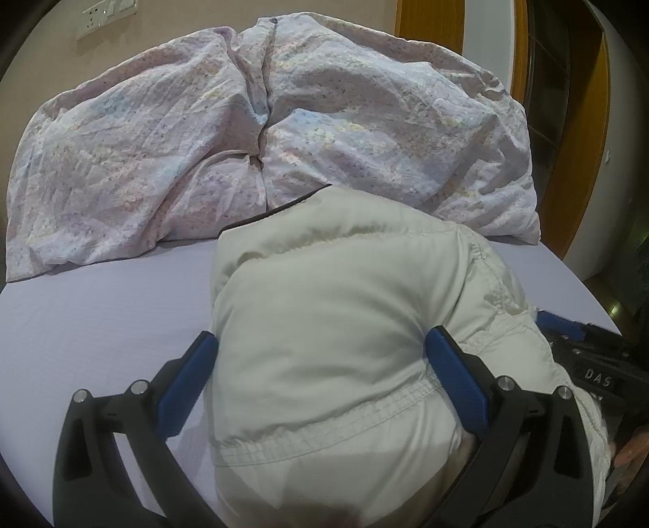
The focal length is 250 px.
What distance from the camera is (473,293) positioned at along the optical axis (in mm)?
121

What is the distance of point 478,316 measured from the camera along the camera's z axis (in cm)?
11.6

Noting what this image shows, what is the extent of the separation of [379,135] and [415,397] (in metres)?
0.320

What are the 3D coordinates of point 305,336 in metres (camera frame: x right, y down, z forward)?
(-0.007, 0.028, 0.096)

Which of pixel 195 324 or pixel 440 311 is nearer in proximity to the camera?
pixel 440 311

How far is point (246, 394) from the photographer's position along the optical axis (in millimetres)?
88

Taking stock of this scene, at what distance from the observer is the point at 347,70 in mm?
260

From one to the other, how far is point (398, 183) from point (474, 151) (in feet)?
0.519

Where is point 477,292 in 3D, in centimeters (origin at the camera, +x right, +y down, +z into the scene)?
(8.7, 1.6, 12.1)

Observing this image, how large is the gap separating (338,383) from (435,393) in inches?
1.72

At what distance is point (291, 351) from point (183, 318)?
13.7cm

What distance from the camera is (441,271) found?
0.402 ft

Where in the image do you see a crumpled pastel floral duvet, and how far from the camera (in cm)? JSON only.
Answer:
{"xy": [264, 134], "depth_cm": 31.0}

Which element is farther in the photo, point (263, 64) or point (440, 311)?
point (263, 64)

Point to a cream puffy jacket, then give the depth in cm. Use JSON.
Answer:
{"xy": [337, 308], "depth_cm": 10.1}

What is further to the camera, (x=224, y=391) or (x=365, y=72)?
(x=365, y=72)

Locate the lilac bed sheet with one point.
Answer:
(102, 317)

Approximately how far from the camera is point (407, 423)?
0.080 meters

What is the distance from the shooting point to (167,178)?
0.250m

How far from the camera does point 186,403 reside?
0.237 ft
